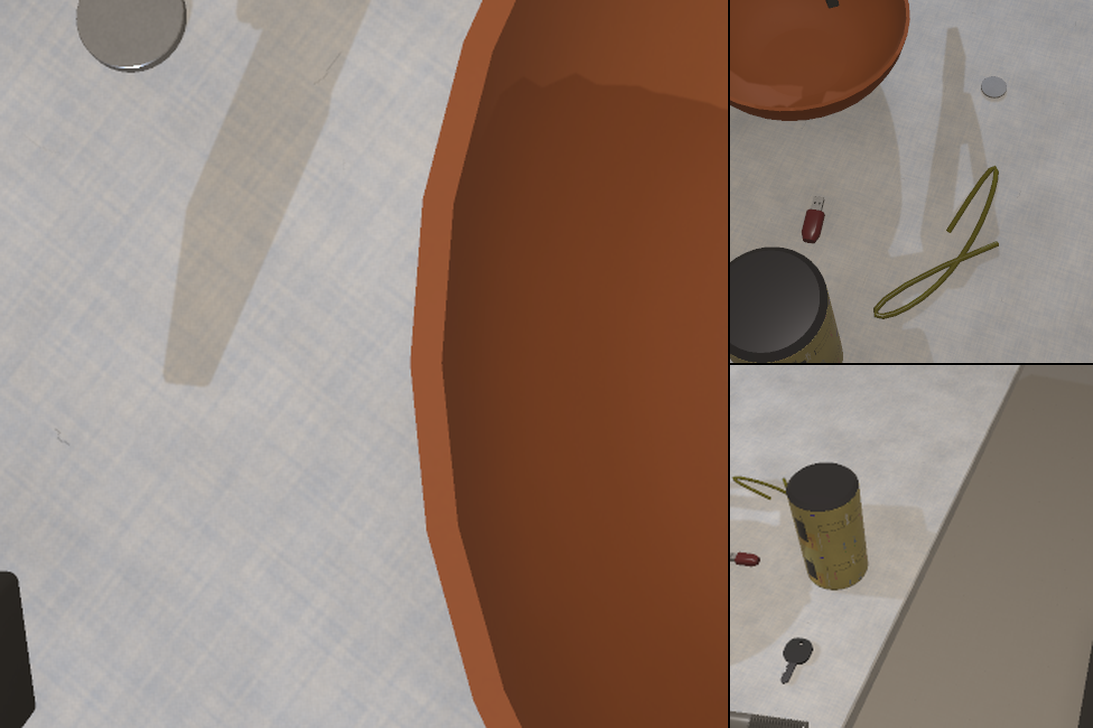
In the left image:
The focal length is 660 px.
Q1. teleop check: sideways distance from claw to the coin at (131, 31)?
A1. 5.2 centimeters to the left.

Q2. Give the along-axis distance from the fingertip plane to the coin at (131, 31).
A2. ~5.8 centimeters.

